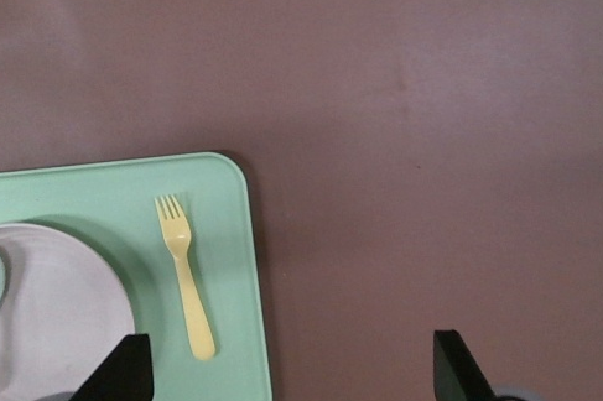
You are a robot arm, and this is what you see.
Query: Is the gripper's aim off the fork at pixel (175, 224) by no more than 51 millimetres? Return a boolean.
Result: false
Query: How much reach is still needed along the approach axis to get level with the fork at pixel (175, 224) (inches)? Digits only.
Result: 10.7
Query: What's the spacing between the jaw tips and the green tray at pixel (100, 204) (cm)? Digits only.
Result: 33.6
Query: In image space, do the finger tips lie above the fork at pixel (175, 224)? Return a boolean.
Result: false
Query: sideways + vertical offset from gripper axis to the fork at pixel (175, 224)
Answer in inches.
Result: left: 4.8; down: 1.1
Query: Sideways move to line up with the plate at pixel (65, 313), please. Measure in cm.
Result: left: 23.1
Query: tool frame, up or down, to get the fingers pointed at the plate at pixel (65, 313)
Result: down
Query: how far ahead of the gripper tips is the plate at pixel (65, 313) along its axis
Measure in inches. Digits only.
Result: 10.8
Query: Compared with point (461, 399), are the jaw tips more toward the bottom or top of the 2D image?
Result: top
